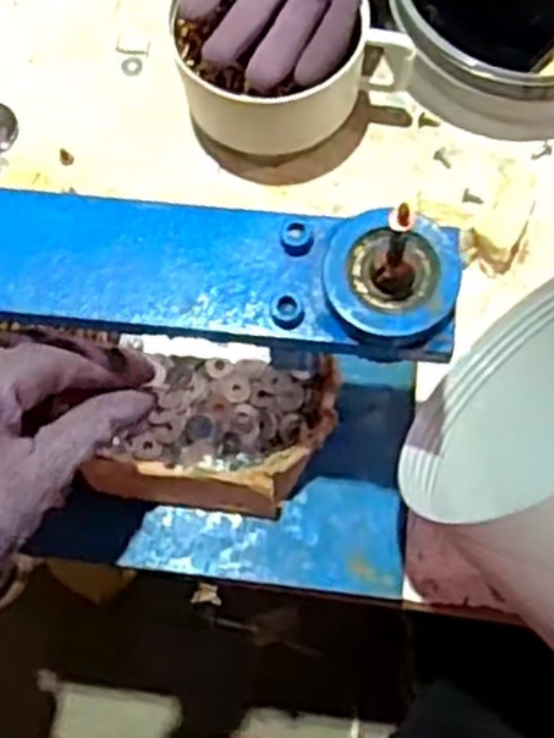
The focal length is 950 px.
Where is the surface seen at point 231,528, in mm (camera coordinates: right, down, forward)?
(-23, 79, 486)

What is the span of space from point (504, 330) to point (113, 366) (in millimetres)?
184

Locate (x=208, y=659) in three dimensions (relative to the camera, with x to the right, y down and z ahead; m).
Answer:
(-0.079, 0.332, 1.128)

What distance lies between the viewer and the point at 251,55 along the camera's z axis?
1.615ft

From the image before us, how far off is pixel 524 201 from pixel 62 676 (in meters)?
0.830

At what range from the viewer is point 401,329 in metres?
0.329

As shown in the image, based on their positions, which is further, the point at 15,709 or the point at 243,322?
the point at 15,709

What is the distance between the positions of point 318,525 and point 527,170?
0.239 metres

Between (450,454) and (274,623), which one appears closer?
(450,454)

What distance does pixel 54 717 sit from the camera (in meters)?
1.111

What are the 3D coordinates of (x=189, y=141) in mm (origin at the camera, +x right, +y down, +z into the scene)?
(-53, -138, 562)

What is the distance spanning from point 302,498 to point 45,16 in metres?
0.347

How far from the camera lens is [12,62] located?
1.901 feet

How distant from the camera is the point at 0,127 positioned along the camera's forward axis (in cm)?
56.8

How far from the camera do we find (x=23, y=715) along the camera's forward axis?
110.9 centimetres

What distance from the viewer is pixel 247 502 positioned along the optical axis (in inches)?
18.48

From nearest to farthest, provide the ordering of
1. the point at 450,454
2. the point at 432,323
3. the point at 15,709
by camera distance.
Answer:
1. the point at 432,323
2. the point at 450,454
3. the point at 15,709

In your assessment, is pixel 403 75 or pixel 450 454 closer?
pixel 450 454

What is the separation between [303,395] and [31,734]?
31.15 inches

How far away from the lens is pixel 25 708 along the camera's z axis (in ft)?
3.645

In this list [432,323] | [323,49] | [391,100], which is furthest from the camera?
[391,100]

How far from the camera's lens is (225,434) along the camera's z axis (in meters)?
0.480

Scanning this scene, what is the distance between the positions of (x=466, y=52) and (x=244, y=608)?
79.0cm
